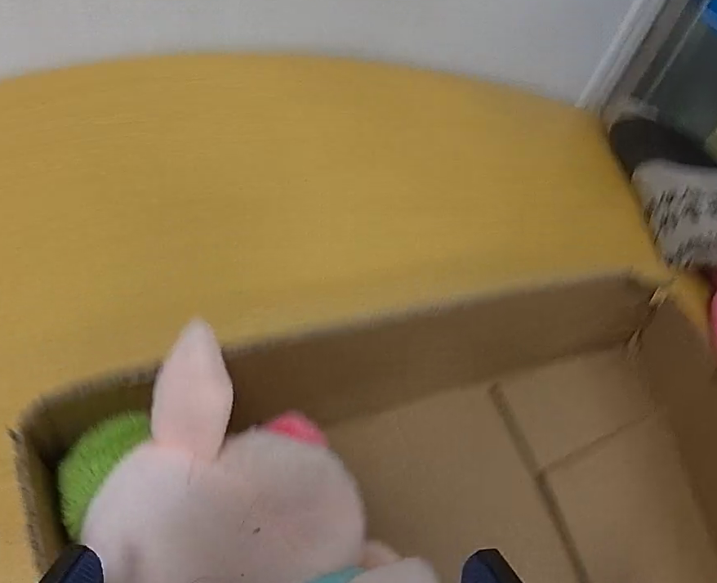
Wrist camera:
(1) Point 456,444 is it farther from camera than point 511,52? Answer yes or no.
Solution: no
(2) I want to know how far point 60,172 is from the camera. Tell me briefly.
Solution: Approximately 33.2 cm.
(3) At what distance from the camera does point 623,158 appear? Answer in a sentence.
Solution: It's about 72.6 cm away.
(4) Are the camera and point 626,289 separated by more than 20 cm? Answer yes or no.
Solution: yes
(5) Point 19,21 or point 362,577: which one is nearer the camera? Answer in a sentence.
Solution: Point 362,577 is closer.
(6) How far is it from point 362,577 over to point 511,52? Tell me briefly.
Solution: Just about 82.2 cm.
